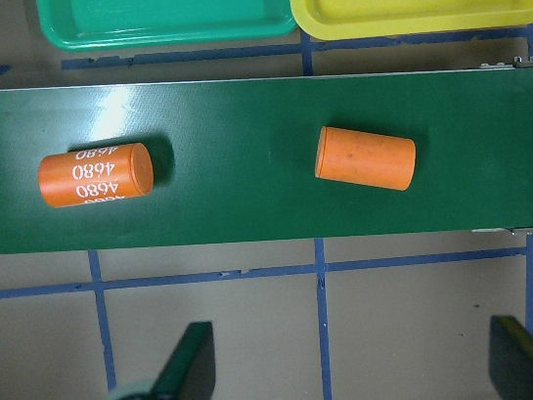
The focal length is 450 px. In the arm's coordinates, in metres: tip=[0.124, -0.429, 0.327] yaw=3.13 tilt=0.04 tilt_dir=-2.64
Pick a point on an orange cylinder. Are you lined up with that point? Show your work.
Orange cylinder: at (113, 172)
Spot straight below the gripper: (318, 202)
Offset right in the image ≈ -0.174 m
Offset up in the image ≈ 0.036 m
Image right, in the arm's axes = (cos(yaw), sin(yaw)) = (cos(3.13), sin(3.13)) = (-1.000, 0.012)
Image up, in the arm's axes = (-sin(yaw), cos(yaw)) = (-0.012, -1.000)
Move = offset right · image right + offset up · image up = -0.174 · (-1.000, 0.012) + 0.036 · (-0.012, -1.000) = (0.174, -0.038) m
Goal = tip + move = (0.124, -0.429) + (0.174, -0.038) = (0.298, -0.467) m
Length of the move = √(0.174² + (-0.038)²) = 0.178 m
Lined up (within 0.02 m)? 0.178 ≥ 0.02, so no
